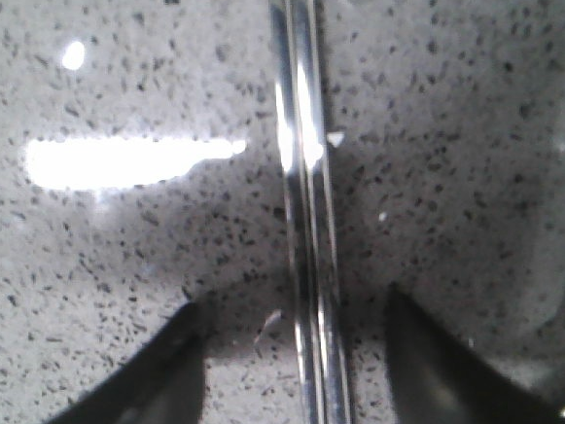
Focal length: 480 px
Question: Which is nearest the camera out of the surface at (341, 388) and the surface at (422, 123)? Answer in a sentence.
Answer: The surface at (422, 123) is closer to the camera.

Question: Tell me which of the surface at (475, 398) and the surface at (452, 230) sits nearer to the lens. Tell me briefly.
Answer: The surface at (475, 398), by the look of it.

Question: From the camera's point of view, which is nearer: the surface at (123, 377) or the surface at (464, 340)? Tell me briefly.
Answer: The surface at (123, 377), by the look of it.

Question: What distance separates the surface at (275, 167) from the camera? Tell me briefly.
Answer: Around 11.0 cm.

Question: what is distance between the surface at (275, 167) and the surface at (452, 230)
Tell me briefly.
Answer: roughly 4.4 cm

